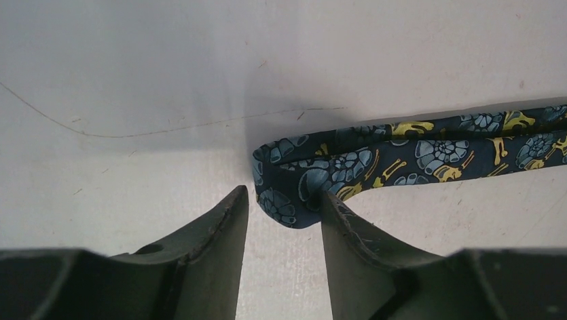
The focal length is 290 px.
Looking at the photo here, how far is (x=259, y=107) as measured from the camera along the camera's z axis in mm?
165

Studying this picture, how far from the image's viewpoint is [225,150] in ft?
0.554

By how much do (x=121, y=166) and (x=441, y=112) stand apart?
0.681 feet

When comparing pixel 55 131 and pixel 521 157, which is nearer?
pixel 55 131

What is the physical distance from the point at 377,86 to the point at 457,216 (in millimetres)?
159

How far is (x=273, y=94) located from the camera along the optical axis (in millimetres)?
164

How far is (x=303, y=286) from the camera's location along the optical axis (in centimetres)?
23.6

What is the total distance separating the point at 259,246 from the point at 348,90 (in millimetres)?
121

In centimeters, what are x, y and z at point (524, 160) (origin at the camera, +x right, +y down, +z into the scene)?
(19.6, 0.0, 23.3)

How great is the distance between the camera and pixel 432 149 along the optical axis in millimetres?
201

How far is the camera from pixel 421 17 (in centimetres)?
17.2

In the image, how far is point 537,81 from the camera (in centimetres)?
22.2

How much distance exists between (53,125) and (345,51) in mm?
154

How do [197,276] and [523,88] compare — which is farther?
[523,88]

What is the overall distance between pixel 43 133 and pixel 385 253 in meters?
0.158

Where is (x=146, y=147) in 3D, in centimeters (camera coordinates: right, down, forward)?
(-7.3, -0.7, 15.5)

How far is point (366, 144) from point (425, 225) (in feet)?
0.377

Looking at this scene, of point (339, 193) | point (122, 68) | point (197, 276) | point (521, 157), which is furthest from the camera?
point (521, 157)

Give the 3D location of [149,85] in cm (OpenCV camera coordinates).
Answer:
(-6.6, -3.7, 14.4)

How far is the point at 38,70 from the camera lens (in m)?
0.128

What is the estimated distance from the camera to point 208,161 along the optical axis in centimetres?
16.8

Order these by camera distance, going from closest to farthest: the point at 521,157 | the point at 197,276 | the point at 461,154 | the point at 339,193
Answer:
the point at 197,276, the point at 339,193, the point at 461,154, the point at 521,157
